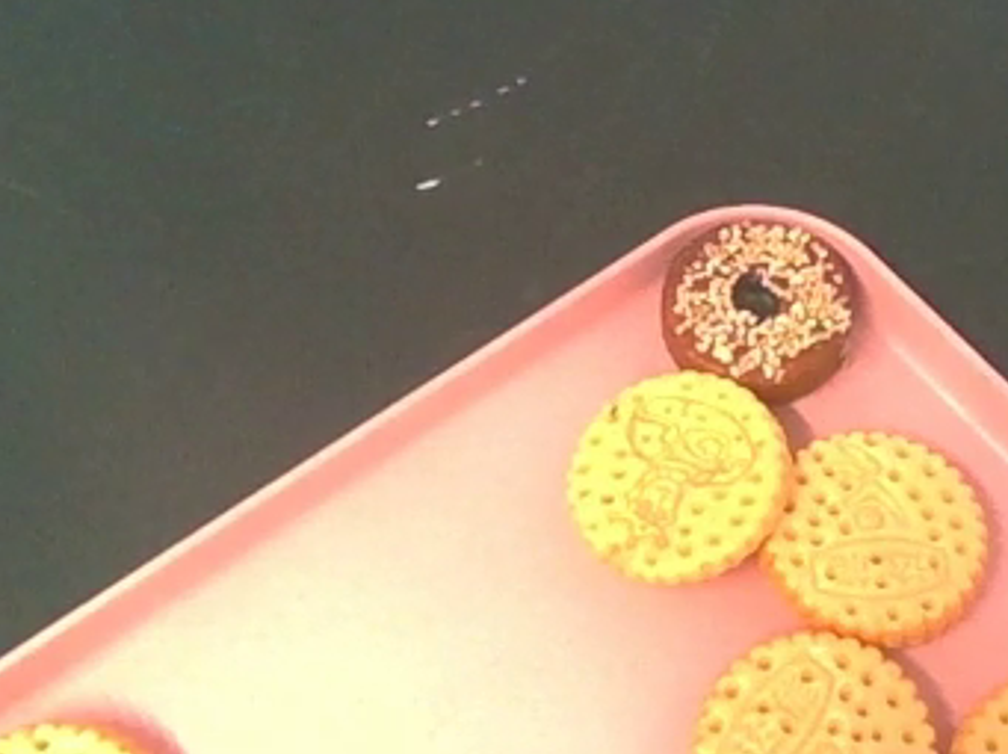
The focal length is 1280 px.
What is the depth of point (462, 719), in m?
0.256
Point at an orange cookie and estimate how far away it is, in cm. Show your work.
Location: (817, 711)
Edge pixels: (701, 716), (920, 703)
Size in pixels = √((920 − 701)² + (716 − 703)²) = 219 px
Actual size ≈ 4.3 cm
Depth = focal length × actual size ÷ size in pixels = 1280 × 4.3 ÷ 219 = 25.1 cm
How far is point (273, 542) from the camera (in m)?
0.274
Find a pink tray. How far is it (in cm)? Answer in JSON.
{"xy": [400, 675], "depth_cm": 26.0}
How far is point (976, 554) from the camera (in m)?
0.265
